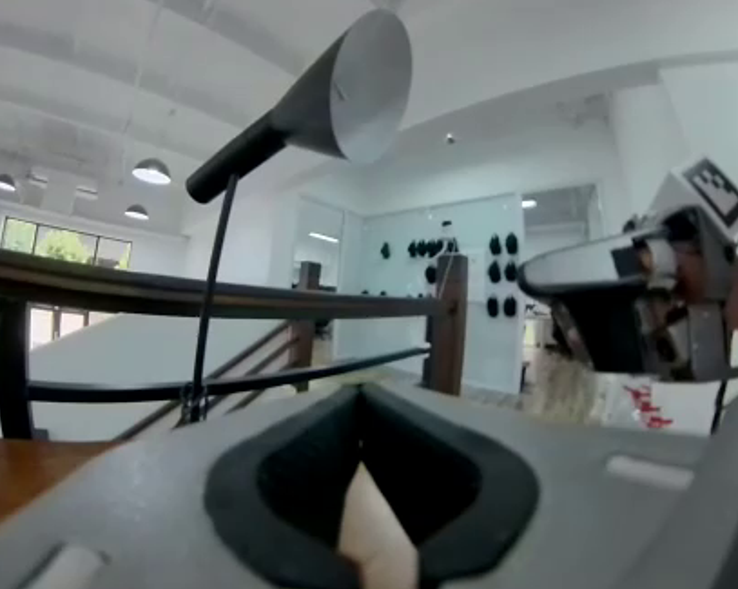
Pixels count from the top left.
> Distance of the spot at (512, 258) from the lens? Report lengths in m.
About 3.449 meters.
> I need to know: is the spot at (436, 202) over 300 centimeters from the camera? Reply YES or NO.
YES
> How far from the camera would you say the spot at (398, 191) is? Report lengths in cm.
About 438.9 centimeters from the camera.
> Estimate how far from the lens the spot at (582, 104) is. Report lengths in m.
Roughly 2.510 meters from the viewpoint.
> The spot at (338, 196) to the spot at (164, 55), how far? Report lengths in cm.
About 341.9 centimeters apart.
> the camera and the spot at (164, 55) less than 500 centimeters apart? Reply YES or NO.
YES
